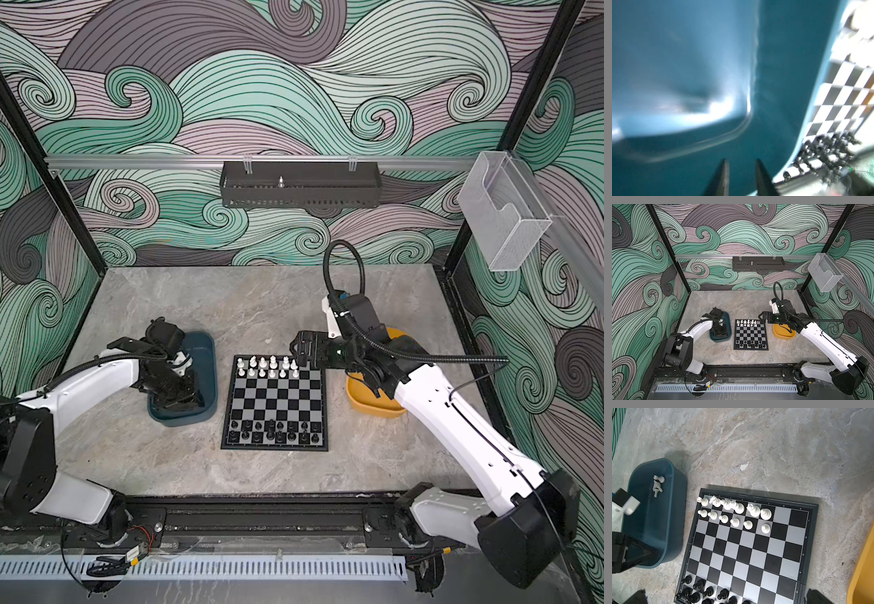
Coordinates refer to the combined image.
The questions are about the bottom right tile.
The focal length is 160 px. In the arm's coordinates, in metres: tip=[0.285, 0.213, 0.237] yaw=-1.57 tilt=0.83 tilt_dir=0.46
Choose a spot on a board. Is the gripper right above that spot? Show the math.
Board: pixel (750, 552)
Where the gripper would land: (777, 568)
Error right in the image: about -0.046 m
Error up in the image: about 0.024 m
Image right, in the arm's axes = (cos(yaw), sin(yaw)) = (cos(-1.57), sin(-1.57)) = (0.001, -1.000)
Image up, in the arm's axes = (-sin(yaw), cos(yaw)) = (1.000, 0.001)
Move = error right * image right + error up * image up = -0.046 * (0.001, -1.000) + 0.024 * (1.000, 0.001) = (0.024, 0.046) m
New position = tip + move = (0.285, 0.213) + (0.024, 0.046) = (0.309, 0.259) m
Length of the move = sqrt(0.024^2 + 0.046^2) = 0.052 m
Lined up (within 0.02 m)? 0.052 >= 0.02, so no
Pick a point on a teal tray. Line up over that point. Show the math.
Teal tray: pixel (649, 527)
Where the gripper would land: (777, 568)
Error right in the image: about -0.351 m
Error up in the image: about 0.092 m
Image right, in the arm's axes = (cos(yaw), sin(yaw)) = (cos(-1.57), sin(-1.57)) = (0.001, -1.000)
Image up, in the arm's axes = (-sin(yaw), cos(yaw)) = (1.000, 0.001)
Move = error right * image right + error up * image up = -0.351 * (0.001, -1.000) + 0.092 * (1.000, 0.001) = (0.092, 0.351) m
New position = tip + move = (0.285, 0.213) + (0.092, 0.351) = (0.377, 0.564) m
Length of the move = sqrt(0.092^2 + 0.351^2) = 0.363 m
Lined up before the move (within 0.02 m)? 0.363 >= 0.02, so no
